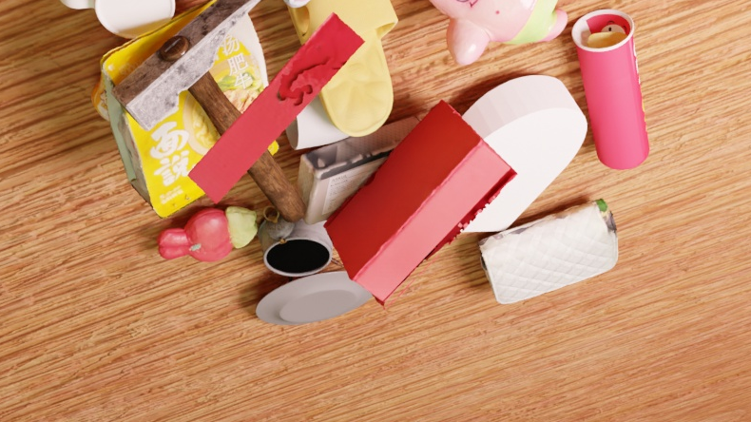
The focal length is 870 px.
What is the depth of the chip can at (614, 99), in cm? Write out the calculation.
Opposite edges: (601, 9), (620, 169)
Real span across the view: about 20.2 cm
Apparent span = sqrt((620 - 601)^2 + (169 - 9)^2) = 161 px
Distance from the camera = focal length * real span / apparent span = 870 * 20.2 / 161 = 109.2 cm
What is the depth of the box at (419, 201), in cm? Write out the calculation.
Opposite edges: (345, 271), (481, 136)
Real span across the view: about 23.8 cm
Apparent span = sqrt((481 - 345)^2 + (271 - 136)^2) = 192 px
Distance from the camera = focal length * real span / apparent span = 870 * 23.8 / 192 = 107.8 cm
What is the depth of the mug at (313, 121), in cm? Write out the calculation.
Opposite edges: (290, 145), (328, 116)
Real span across the view: about 5.7 cm
Apparent span = sqrt((328 - 290)^2 + (145 - 116)^2) = 48 px
Distance from the camera = focal length * real span / apparent span = 870 * 5.7 / 48 = 103.3 cm
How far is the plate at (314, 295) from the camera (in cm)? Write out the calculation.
Opposite edges: (257, 315), (365, 289)
Real span across the view: about 16.0 cm
Apparent span = sqrt((365 - 257)^2 + (315 - 289)^2) = 111 px
Distance from the camera = focal length * real span / apparent span = 870 * 16.0 / 111 = 125.4 cm
